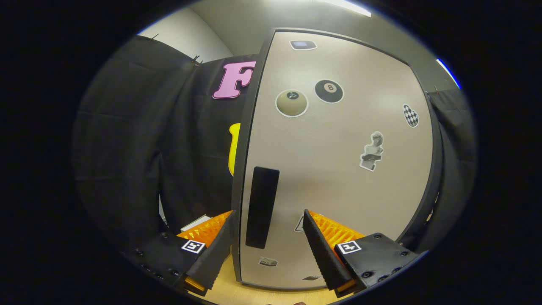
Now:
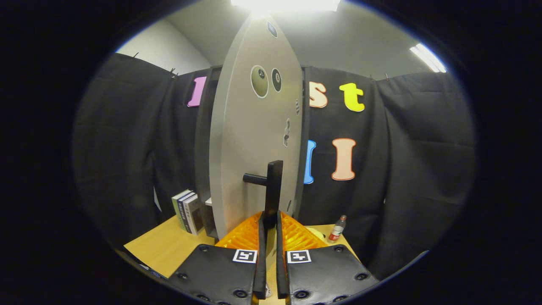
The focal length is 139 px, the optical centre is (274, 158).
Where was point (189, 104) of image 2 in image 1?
[215, 95]
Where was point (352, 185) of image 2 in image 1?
hidden
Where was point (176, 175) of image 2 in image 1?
[191, 176]
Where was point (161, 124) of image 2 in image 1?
[178, 118]
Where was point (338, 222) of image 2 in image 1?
hidden
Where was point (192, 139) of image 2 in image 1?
[213, 138]
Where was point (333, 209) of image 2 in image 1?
hidden
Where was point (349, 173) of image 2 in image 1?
hidden
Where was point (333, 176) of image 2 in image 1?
hidden
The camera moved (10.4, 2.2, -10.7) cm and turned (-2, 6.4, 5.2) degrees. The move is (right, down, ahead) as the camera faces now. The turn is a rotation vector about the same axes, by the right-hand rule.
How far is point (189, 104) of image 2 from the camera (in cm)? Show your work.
In image 1: (215, 95)
Lens distortion: too large to triangulate
Depth ≈ 81.1 cm
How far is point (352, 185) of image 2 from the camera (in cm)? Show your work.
In image 1: hidden, so can't triangulate
Depth ≈ 82.4 cm
